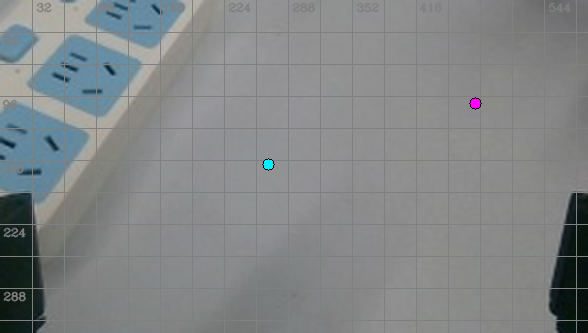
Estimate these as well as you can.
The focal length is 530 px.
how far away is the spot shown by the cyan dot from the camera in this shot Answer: About 23.9 cm
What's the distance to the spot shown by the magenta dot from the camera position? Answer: About 29.3 cm
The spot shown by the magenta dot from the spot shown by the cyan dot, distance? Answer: About 12.5 cm
